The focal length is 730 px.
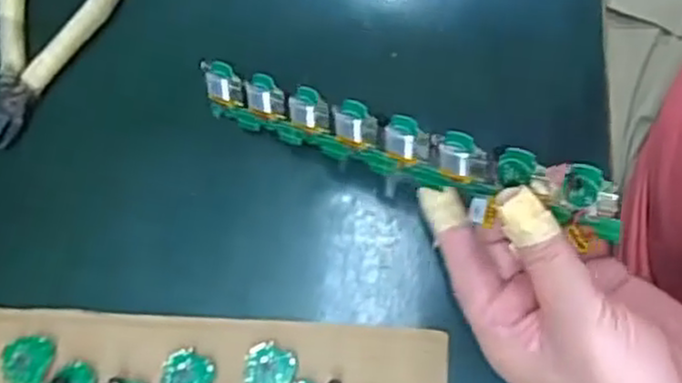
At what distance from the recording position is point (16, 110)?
0.41m

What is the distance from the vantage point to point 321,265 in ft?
1.27

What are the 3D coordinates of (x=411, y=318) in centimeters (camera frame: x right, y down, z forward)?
(3.6, 6.5, 37.3)

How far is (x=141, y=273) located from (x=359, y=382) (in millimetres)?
126

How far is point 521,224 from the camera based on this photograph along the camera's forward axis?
0.966ft

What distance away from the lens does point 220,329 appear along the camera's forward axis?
376mm

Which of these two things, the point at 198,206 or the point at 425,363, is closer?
the point at 425,363

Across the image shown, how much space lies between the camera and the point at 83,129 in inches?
16.27

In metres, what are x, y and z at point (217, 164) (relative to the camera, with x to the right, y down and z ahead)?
(-0.067, -0.015, 0.411)

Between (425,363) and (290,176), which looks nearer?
(425,363)

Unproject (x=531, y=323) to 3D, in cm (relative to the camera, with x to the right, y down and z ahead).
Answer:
(8.1, 5.6, 30.3)

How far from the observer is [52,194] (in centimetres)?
40.4

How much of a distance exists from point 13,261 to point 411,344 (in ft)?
0.68

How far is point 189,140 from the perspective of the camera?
0.42 meters

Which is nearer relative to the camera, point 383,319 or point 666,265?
point 383,319

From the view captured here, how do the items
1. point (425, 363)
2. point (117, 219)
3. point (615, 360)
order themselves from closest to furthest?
1. point (615, 360)
2. point (425, 363)
3. point (117, 219)

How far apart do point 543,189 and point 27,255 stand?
264 millimetres

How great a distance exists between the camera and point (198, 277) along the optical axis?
0.39 metres

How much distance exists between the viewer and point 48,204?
0.40m

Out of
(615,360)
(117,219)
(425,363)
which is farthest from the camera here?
(117,219)

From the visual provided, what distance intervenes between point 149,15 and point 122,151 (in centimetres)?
8.2

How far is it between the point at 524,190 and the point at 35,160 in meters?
0.26

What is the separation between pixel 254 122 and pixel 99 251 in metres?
0.10
